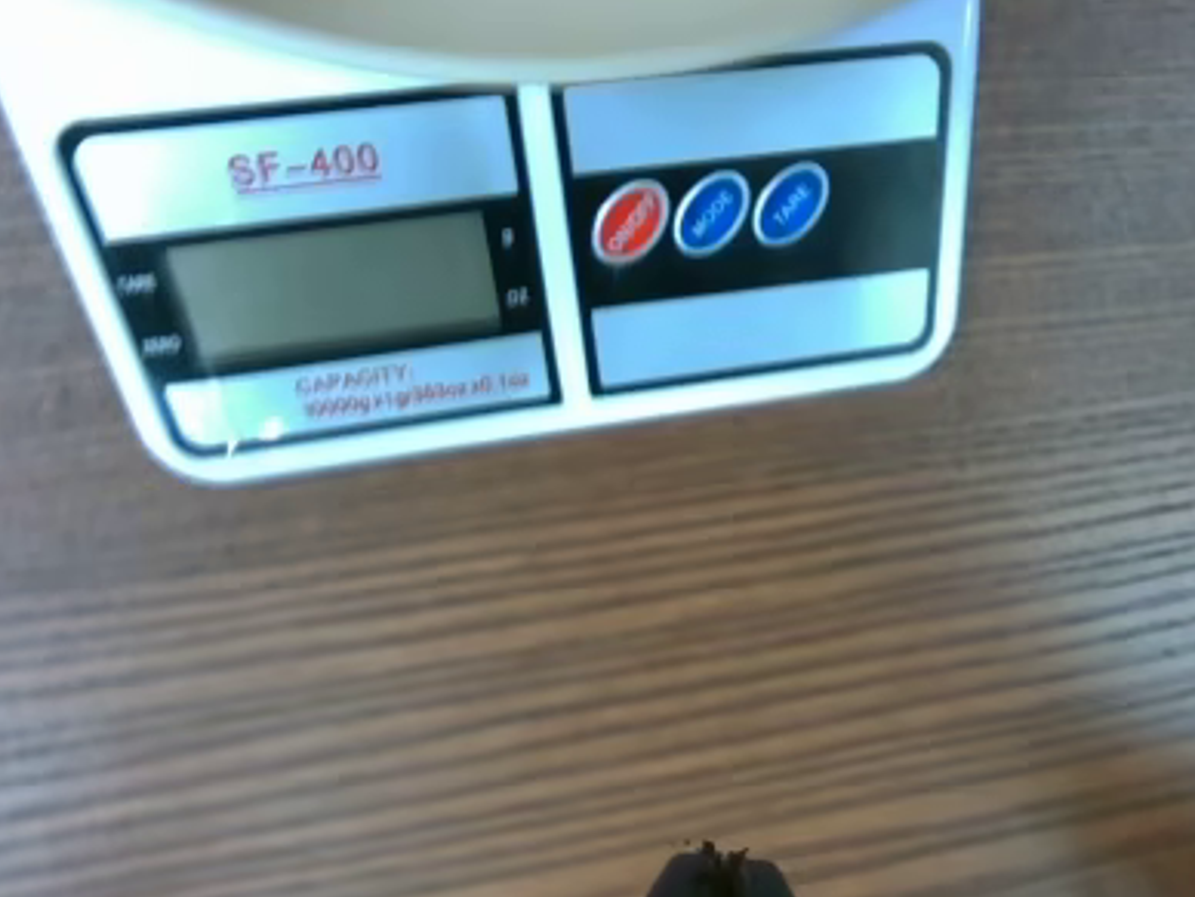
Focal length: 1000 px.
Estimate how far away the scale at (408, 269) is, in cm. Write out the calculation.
Real size ≈ 15.2 cm
Opposite edges: (56, 240), (962, 240)
Size in the image = 962 − 56 = 906 px
Depth = focal length × real size ÷ size in the image = 1000 × 15.2 ÷ 906 = 16.8 cm
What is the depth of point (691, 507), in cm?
21.8
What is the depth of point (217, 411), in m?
0.173
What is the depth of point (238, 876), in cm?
23.4
